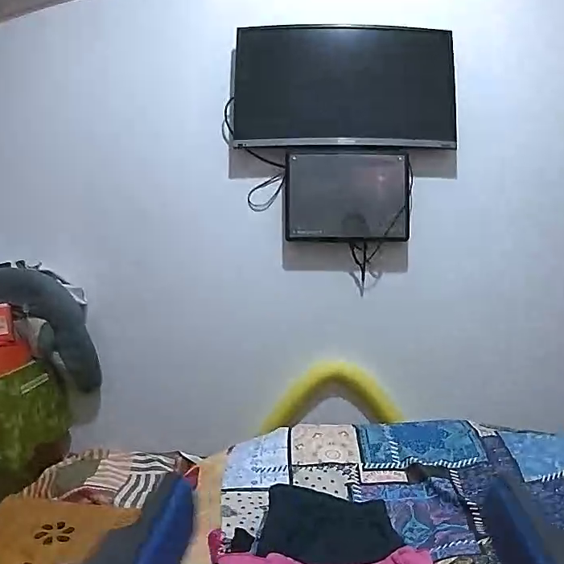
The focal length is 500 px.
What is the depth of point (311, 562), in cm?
57.9
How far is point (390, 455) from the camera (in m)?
0.91
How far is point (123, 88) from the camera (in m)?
1.43
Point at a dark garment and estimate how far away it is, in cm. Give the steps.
Pixel: (318, 529)
Endpoints: (264, 519), (403, 543)
Span in pixels = sqrt((403 - 264)^2 + (543 - 519)^2) = 141 px
True span ≈ 18.7 cm
Distance from the camera = focal length * true span / span in pixels = 500 * 18.7 / 141 = 66.3 cm
